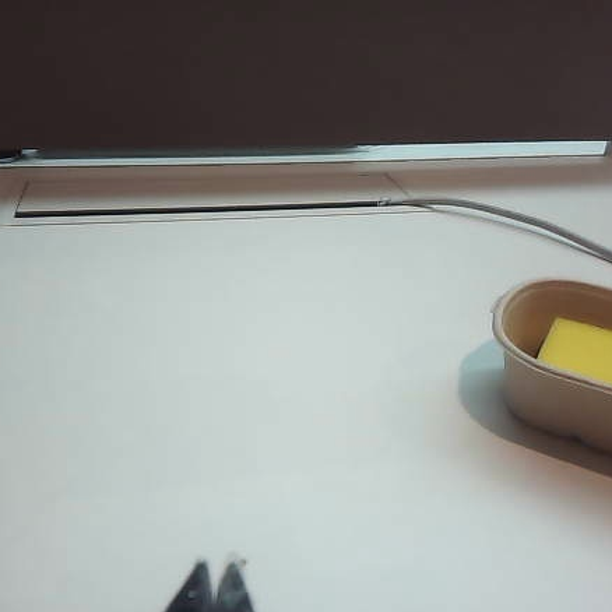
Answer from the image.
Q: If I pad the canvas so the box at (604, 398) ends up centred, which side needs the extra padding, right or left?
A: Right
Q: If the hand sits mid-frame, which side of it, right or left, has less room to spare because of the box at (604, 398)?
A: Right
